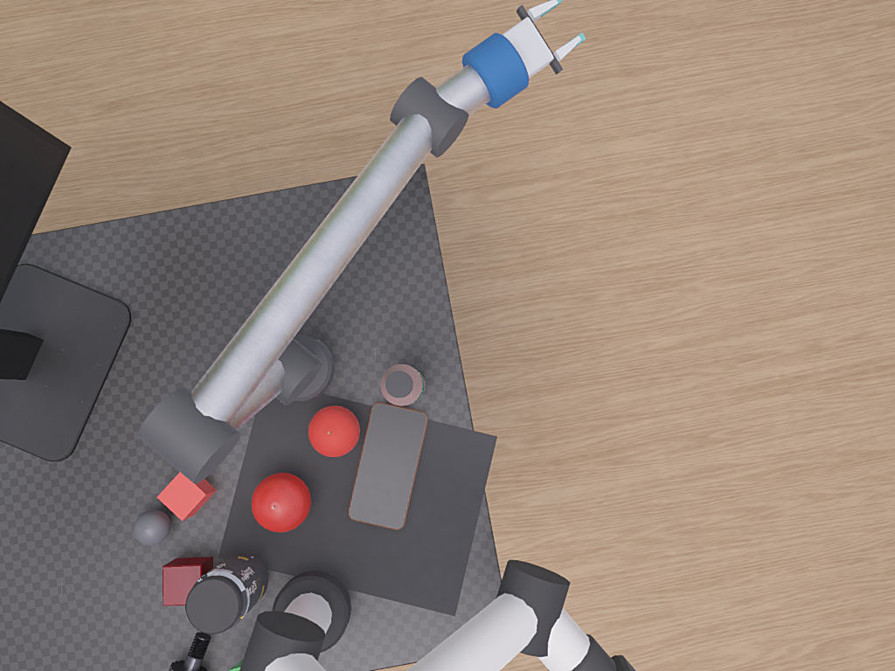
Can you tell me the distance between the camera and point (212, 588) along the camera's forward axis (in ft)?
2.673

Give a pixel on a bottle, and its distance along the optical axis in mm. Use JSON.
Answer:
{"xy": [402, 384], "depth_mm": 819}

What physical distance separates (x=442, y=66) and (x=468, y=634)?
4.634 ft

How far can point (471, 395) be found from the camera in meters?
1.719

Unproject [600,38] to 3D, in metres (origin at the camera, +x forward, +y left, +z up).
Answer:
(1.784, -0.364, 0.710)

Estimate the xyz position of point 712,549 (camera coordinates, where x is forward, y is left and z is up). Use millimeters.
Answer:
(1690, -600, -483)

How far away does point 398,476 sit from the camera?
3.069 ft

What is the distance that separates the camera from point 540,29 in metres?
1.786

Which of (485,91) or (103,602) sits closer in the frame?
(485,91)

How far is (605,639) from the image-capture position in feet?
5.497

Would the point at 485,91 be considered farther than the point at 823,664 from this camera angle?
No

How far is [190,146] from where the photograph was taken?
1767 millimetres

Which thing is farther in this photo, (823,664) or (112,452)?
(823,664)

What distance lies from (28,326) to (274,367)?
39.0 cm

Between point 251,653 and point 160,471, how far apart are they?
317 millimetres

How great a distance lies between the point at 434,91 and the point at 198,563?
0.625 metres

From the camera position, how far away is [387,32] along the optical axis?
178.7cm

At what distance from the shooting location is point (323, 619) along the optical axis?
85.2cm

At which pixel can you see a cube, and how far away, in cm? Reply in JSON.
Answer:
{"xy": [183, 577], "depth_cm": 89.0}
